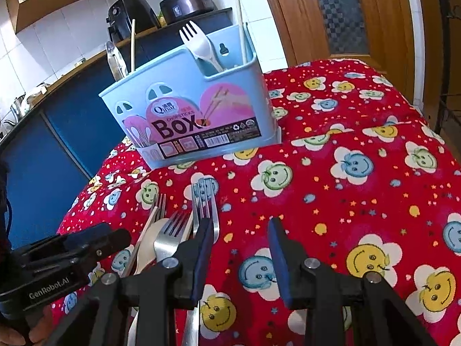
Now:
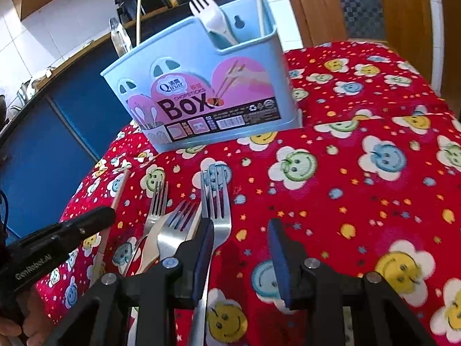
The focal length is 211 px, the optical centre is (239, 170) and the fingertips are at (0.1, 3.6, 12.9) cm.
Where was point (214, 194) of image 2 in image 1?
[204, 204]
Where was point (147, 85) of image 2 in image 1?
[143, 108]
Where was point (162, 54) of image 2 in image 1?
[156, 80]
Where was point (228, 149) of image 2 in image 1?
[215, 164]
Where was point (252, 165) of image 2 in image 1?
[237, 178]
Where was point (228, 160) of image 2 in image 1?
[215, 174]
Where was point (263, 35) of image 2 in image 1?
[245, 62]
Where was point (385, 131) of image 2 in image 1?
[355, 142]
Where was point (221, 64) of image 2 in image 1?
[208, 89]
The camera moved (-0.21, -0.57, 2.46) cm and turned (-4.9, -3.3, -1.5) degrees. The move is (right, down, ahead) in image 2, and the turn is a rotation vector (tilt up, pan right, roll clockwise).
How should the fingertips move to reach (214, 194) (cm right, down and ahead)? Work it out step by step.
Same point in image 1: (204, 204)
Lens distortion: small
Corrected for the turn = (204, 204) rotated by (4.9, 3.3, 1.5) degrees = (216, 185)
Parallax in y = 185 - 194 = -9 px, too small to triangulate
Estimated depth ≈ 17.9 cm
Right of the camera = (x - centre x) × depth / focal length = (214 - 239) × 17.9 / 211 = -2.1 cm
Down from the camera = (y - centre y) × depth / focal length = (194 - 170) × 17.9 / 211 = 2.0 cm
Offset = (right, down, depth) - fingertips = (-2.1, 2.0, 17.9) - (0.1, 3.6, 12.9) = (-2.2, -1.6, 5.0) cm
Between the fingers? no
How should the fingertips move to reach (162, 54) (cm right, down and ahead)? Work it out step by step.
Same point in image 1: (156, 80)
Lens distortion: too large to triangulate
Estimated depth ≈ 15.3 cm
Right of the camera ≈ -6.7 cm
Down from the camera ≈ -10.0 cm
Offset = (right, down, depth) - fingertips = (-6.7, -10.0, 15.3) - (0.1, 3.6, 12.9) = (-6.8, -13.6, 2.4) cm
Between the fingers? no
